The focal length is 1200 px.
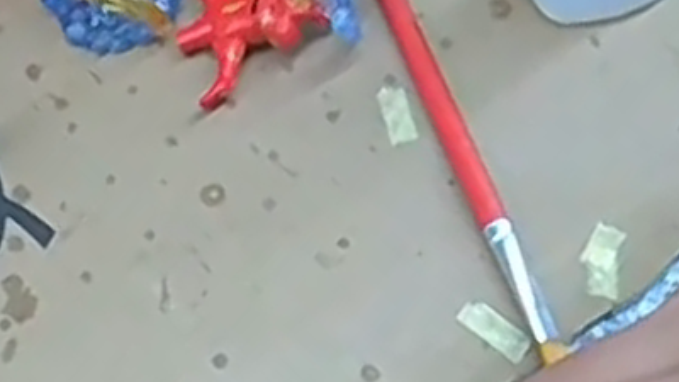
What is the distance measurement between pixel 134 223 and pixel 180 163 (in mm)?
21

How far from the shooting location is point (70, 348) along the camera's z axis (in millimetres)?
298

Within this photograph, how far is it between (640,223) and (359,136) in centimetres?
7.8

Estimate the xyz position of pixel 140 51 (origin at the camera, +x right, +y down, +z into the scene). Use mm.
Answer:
(-56, -39, 335)

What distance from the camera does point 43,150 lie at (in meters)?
0.32

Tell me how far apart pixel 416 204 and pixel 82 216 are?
0.09 m

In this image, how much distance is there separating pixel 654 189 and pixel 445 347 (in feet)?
0.24

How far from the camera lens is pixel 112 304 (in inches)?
11.98

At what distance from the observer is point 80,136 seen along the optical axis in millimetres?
326

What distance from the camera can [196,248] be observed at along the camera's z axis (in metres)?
0.31

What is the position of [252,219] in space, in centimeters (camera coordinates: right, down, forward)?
(-2.3, 0.8, 31.6)

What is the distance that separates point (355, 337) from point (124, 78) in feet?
0.32

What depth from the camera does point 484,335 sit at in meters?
0.31

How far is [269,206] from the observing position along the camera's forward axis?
31.8 centimetres

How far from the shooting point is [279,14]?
0.32 m

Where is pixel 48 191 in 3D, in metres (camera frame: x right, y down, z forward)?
(-0.078, 0.000, 0.317)

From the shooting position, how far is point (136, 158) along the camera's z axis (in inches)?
12.70

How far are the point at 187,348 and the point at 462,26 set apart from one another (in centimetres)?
12.2

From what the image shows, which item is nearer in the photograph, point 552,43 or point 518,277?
point 518,277

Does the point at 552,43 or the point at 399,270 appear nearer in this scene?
the point at 399,270
